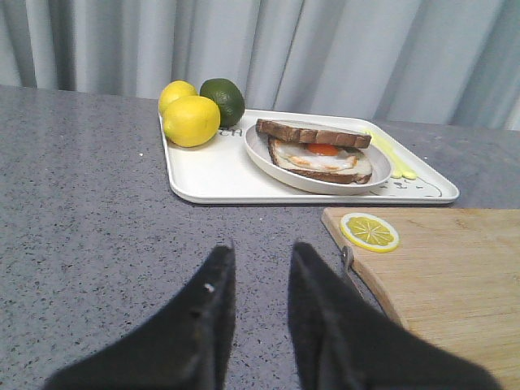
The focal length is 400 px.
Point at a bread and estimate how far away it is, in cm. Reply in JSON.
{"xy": [286, 130], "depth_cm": 48.1}
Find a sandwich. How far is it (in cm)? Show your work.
Position in the image: (326, 153)
Opposite edges: (268, 144), (368, 160)
Size in pixels = sqrt((368 - 268)**2 + (160 - 144)**2) = 101 px
Physical size ~ 13.9 cm
Depth = focal length * physical size / size in pixels = 400 * 13.9 / 101 = 55.0 cm
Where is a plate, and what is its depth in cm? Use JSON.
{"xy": [255, 141], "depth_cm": 56.3}
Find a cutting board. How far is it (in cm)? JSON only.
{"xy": [448, 283], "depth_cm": 35.4}
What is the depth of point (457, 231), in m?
0.435
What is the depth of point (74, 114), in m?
0.553
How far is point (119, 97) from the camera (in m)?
0.644
